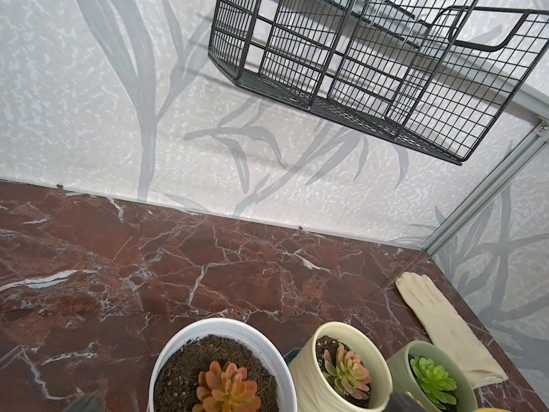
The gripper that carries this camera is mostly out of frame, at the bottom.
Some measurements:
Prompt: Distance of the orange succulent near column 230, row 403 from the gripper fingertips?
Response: 0.175 m

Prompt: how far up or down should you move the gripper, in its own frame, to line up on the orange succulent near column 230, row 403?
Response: down: 0.141 m

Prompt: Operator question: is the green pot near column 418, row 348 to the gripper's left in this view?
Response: nope

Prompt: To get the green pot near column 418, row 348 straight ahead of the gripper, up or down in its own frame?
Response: down

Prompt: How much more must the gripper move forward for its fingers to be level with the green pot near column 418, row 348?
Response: 0.243 m

